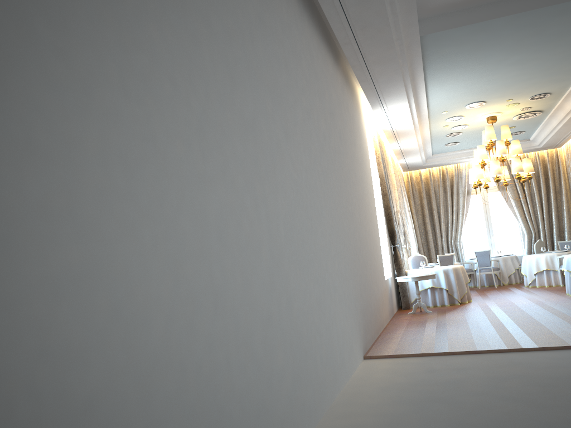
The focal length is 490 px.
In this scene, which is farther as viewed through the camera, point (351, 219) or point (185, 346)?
point (351, 219)

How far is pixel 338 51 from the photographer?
25.7ft

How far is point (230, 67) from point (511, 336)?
5.41m

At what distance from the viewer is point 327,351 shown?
4.55m

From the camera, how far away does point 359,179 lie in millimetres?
8094

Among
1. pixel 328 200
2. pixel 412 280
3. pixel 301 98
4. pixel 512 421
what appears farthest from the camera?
pixel 412 280

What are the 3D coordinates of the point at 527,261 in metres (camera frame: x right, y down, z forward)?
(6.44, 1.27, 13.15)

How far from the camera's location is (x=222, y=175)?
281cm

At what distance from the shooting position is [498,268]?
1427 cm

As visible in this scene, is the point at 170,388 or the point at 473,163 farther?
the point at 473,163

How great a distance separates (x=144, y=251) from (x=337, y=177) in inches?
175

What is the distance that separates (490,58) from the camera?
8304mm

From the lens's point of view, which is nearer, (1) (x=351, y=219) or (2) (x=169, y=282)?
(2) (x=169, y=282)

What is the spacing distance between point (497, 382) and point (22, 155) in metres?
4.50

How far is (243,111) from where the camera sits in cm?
329

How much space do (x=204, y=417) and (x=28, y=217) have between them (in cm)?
128

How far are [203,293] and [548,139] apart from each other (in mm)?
14621

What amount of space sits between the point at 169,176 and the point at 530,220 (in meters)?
16.0

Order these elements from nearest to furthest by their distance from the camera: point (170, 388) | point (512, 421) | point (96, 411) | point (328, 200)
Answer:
point (96, 411)
point (170, 388)
point (512, 421)
point (328, 200)

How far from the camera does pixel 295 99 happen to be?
15.4 ft

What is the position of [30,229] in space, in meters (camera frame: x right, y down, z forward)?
(-0.74, 0.04, 1.44)

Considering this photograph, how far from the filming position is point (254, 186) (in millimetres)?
3300

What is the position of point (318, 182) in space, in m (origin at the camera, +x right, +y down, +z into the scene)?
(0.34, -0.33, 5.15)
